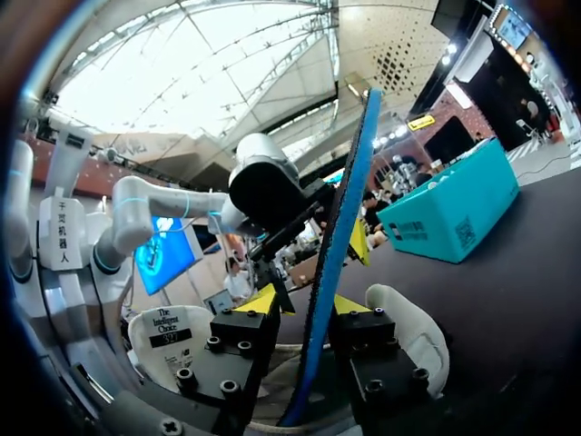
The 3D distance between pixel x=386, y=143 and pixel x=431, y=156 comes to 1.70 metres.
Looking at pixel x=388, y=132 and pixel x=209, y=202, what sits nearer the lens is pixel x=209, y=202.
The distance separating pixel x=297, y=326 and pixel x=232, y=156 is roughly 5.74 metres.
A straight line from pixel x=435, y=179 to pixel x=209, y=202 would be 0.78 metres long.
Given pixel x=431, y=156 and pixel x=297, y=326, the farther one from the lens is pixel x=431, y=156.
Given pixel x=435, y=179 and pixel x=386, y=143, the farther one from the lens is pixel x=386, y=143.
